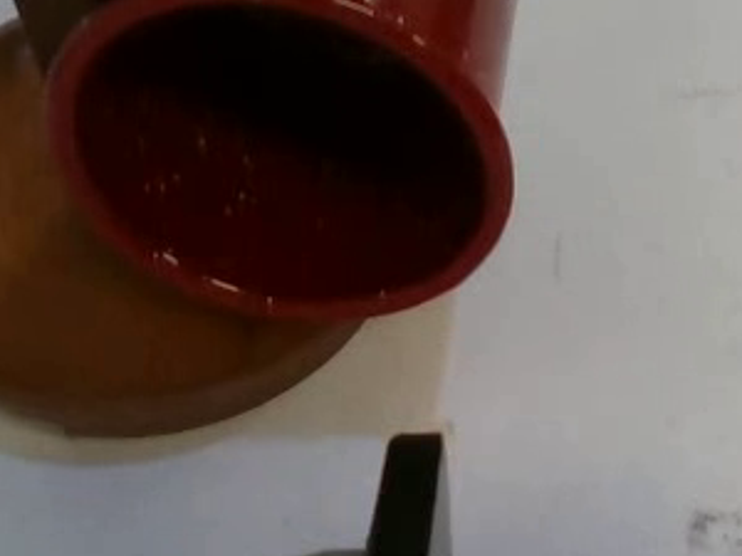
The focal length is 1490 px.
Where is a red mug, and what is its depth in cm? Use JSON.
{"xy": [278, 129], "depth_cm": 38.0}
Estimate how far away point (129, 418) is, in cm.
37.0
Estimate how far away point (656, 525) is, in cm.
35.7
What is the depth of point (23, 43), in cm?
43.9
